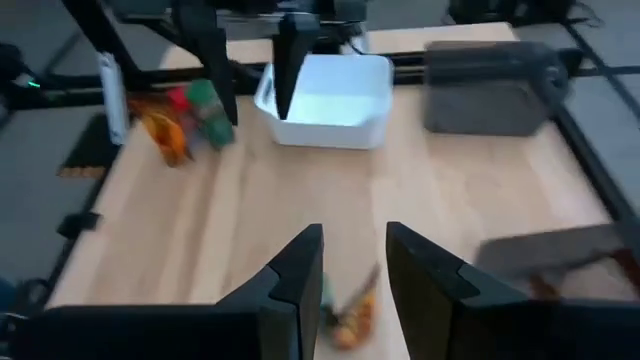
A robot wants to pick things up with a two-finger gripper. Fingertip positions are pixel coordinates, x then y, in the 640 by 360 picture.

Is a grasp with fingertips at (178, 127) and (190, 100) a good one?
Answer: No

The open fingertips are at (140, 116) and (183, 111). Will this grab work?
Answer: No

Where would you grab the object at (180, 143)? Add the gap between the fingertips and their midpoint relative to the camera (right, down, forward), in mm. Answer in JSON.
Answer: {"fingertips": [[128, 116], [182, 115]], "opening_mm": 85, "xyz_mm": [-241, -94, 468]}

